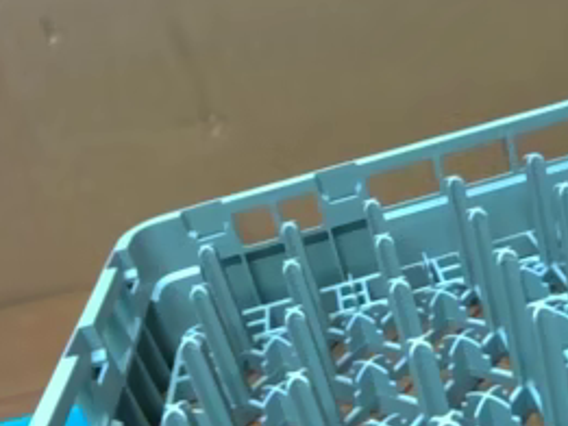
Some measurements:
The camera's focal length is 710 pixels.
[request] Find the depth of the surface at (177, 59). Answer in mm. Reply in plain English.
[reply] The depth of the surface at (177, 59) is 586 mm.
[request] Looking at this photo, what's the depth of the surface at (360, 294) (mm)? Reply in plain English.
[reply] The surface at (360, 294) appears at a camera distance of 478 mm.
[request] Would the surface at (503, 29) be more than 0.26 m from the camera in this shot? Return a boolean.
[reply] True
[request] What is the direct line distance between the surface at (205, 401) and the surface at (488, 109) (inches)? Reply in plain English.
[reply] The surface at (205, 401) and the surface at (488, 109) are 13.5 in apart.
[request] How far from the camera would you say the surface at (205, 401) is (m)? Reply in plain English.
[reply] Relative to the camera, the surface at (205, 401) sits at a depth of 0.362 m.
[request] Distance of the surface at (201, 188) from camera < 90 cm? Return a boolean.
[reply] True
